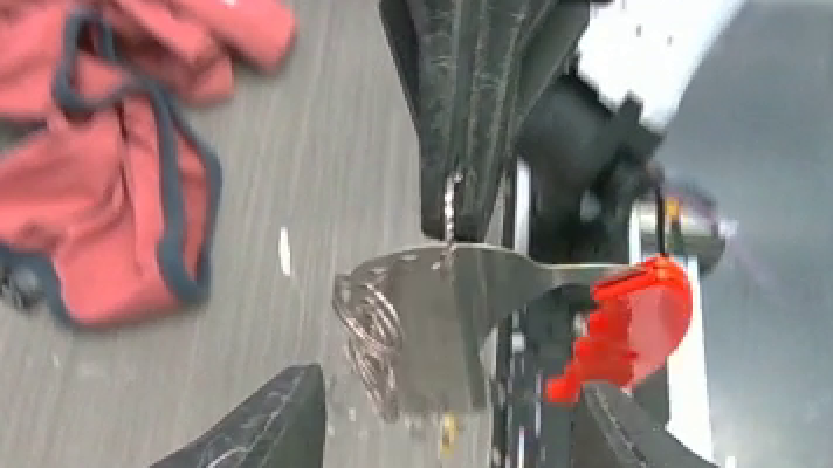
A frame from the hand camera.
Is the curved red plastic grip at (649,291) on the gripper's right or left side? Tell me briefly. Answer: Right for the curved red plastic grip at (649,291).
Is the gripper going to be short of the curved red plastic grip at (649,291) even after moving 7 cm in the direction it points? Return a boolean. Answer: False
